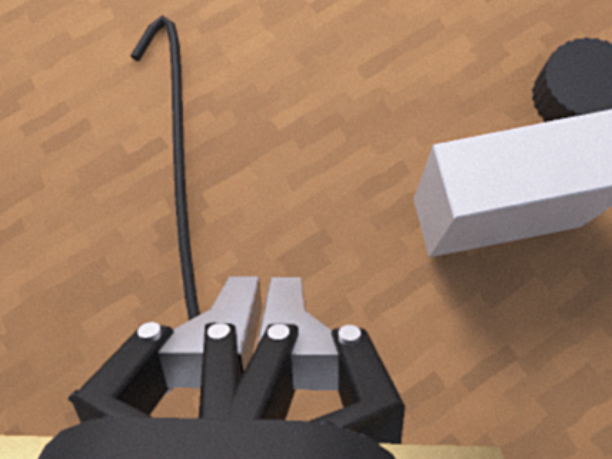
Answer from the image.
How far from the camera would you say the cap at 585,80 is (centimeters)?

27.3 centimeters

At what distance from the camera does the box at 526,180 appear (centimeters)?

20.8 centimeters

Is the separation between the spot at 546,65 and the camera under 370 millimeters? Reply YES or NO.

YES

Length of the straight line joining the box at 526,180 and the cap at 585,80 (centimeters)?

10.9 centimeters

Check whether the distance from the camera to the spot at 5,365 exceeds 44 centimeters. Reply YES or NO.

NO

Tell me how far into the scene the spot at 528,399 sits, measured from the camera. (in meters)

0.247 meters

